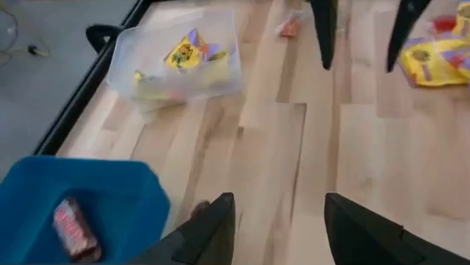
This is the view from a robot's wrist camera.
Query: In the end effector's frame, where vertically is the yellow packet at [427, 69] compared with the gripper's line of pointing? Answer in a sentence.
Result: You need 3.4 centimeters up.
Query: Given the gripper's current pointing direction, how far ahead of the fingertips is the yellow packet at [427, 69]? Tell me briefly.
Result: Looks like 28.4 centimeters.
Query: What is the lateral distance, with direction, from the gripper tips to the yellow packet at [427, 69]? Answer in a sentence.
Result: My estimate is 21.0 centimeters to the right.
